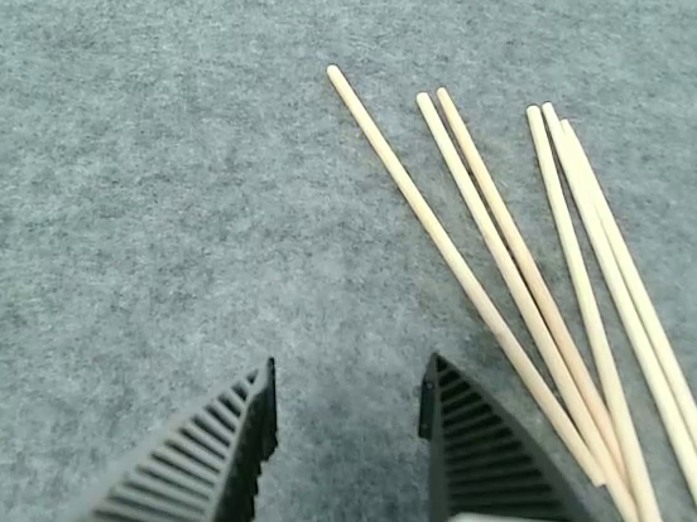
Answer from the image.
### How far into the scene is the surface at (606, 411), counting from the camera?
roughly 190 millimeters

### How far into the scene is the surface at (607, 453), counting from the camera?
roughly 181 millimeters

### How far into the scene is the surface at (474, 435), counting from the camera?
roughly 97 millimeters

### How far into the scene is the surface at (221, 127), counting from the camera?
roughly 238 millimeters

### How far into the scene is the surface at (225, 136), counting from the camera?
roughly 235 millimeters

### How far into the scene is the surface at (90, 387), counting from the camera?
roughly 178 millimeters

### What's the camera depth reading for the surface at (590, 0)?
roughly 307 millimeters

